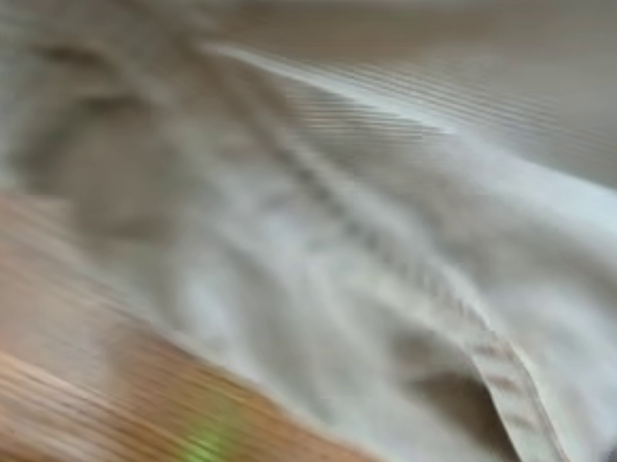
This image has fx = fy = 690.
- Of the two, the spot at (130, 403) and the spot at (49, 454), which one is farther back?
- The spot at (49, 454).
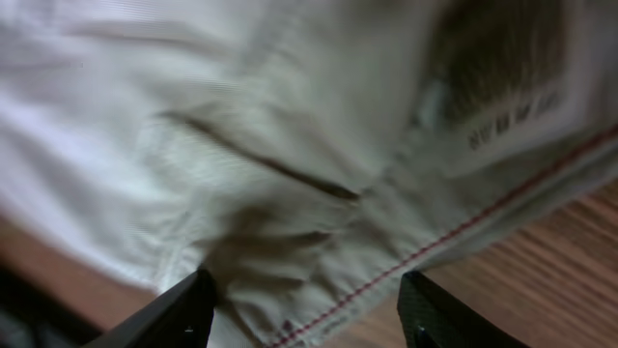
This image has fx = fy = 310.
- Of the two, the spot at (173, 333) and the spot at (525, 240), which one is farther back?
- The spot at (525, 240).
